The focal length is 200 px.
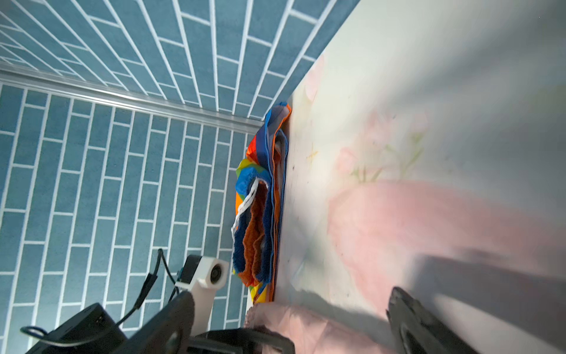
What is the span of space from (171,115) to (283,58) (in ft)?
1.228

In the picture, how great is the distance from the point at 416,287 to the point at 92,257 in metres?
0.661

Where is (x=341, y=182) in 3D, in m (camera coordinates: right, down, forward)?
(0.046, -0.001, 0.170)

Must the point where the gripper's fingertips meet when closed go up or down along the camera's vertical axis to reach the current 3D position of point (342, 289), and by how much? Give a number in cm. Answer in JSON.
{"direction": "down", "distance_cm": 2.5}

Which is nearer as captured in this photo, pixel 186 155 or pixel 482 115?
pixel 482 115

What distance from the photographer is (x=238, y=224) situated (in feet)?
1.093

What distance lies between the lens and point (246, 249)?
1.041 ft

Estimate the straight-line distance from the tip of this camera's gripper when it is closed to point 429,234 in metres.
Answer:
0.074

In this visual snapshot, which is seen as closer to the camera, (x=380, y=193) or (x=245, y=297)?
(x=380, y=193)

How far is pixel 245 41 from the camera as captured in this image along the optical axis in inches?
10.73

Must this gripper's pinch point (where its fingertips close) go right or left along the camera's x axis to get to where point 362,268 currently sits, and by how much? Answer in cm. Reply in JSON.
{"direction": "right", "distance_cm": 5.1}

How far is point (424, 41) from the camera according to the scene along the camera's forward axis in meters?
0.109

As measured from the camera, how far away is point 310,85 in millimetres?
265

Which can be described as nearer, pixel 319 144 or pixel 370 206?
pixel 370 206

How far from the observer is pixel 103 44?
1.053 ft

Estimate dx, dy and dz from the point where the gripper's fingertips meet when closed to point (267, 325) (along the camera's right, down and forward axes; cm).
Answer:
(-2.0, 8.8, 11.2)

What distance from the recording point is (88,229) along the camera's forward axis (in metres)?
0.473

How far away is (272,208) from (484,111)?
0.884ft

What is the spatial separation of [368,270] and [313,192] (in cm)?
10.3

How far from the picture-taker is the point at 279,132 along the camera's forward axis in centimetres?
33.1

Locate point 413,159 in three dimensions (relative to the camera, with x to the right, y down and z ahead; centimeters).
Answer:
(6.8, -1.2, 10.7)

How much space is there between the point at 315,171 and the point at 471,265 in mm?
155

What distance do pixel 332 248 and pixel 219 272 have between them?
12.6cm

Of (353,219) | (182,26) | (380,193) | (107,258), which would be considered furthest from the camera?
(107,258)

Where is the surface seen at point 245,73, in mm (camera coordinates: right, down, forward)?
(-74, -180, 347)

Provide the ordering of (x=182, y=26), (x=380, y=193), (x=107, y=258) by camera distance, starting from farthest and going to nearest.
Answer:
(x=107, y=258)
(x=182, y=26)
(x=380, y=193)

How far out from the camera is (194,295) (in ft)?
0.622
